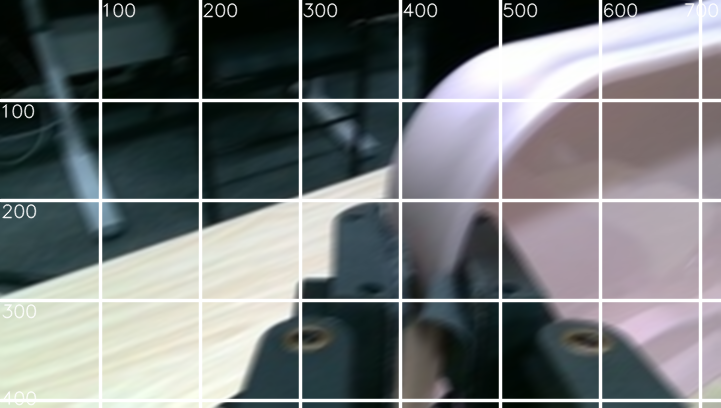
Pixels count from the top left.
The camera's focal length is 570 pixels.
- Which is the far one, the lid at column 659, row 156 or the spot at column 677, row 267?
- the spot at column 677, row 267
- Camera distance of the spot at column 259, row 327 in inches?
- approx. 15.9 inches
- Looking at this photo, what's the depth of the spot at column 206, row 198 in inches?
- approx. 61.1 inches
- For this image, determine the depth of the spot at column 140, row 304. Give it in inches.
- approx. 16.3 inches
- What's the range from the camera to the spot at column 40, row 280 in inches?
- approx. 50.6 inches
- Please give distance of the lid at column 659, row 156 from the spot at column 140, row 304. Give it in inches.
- approx. 14.1 inches
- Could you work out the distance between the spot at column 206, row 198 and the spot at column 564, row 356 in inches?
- approx. 61.0 inches
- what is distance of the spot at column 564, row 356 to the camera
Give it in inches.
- approx. 2.6 inches
